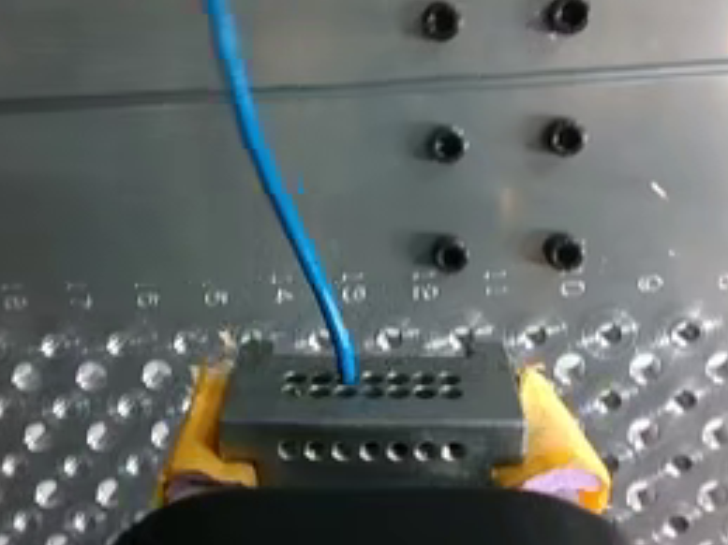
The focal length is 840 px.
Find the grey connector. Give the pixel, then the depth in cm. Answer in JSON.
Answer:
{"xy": [369, 411], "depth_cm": 12.1}

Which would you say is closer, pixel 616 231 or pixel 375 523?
pixel 375 523

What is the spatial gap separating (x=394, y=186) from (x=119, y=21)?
0.084 metres

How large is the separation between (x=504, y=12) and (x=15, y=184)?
5.53 inches

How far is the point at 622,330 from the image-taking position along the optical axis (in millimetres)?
233

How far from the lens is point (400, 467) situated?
120 millimetres

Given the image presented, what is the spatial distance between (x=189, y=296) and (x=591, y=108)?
0.121m

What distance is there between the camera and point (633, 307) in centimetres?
23.0

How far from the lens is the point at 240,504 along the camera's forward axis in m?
0.088

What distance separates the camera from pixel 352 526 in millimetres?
85

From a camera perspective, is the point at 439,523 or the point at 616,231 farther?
the point at 616,231

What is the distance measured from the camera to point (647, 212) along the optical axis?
22.2 centimetres

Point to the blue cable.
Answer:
(268, 161)

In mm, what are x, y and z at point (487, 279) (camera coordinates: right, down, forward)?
(34, 2, 232)

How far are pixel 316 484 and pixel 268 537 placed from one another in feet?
0.127

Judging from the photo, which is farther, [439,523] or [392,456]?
[392,456]

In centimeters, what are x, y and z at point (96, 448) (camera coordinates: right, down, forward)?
(-8.2, 5.4, 25.9)

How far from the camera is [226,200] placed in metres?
0.233

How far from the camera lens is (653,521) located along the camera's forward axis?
0.248 metres
